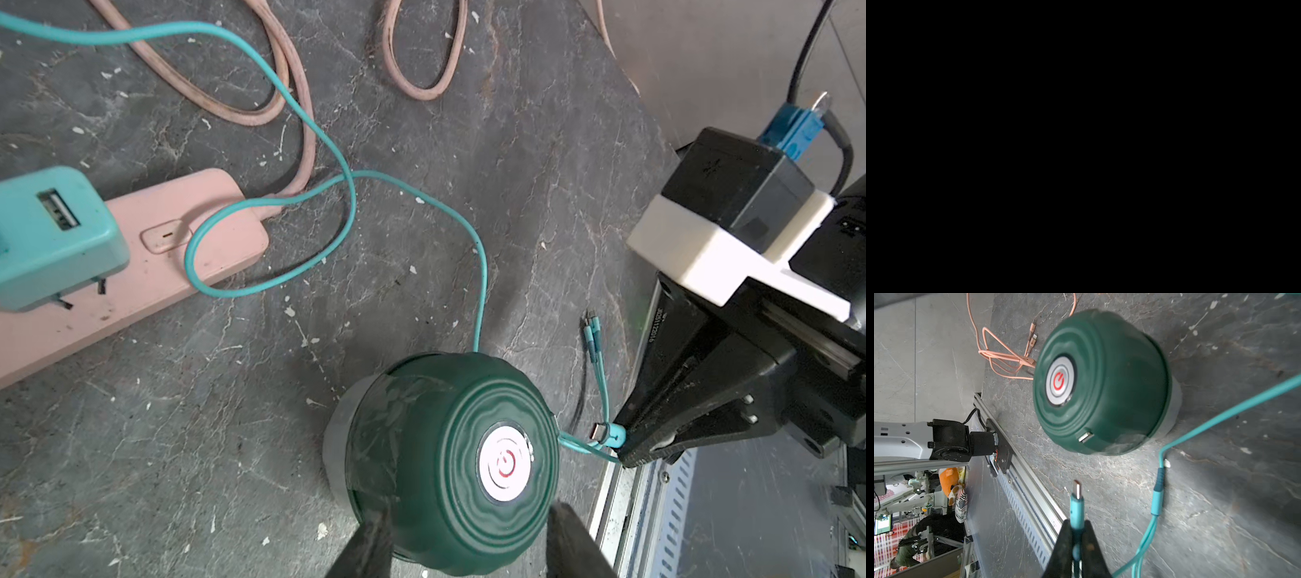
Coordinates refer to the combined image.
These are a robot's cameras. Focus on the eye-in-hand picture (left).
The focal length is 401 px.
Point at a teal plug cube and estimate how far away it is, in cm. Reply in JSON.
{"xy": [20, 236], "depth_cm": 12.0}
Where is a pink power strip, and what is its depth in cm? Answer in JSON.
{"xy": [84, 311], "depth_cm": 15.7}
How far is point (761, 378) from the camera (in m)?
0.162
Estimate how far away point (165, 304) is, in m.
0.184
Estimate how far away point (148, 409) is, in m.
0.184
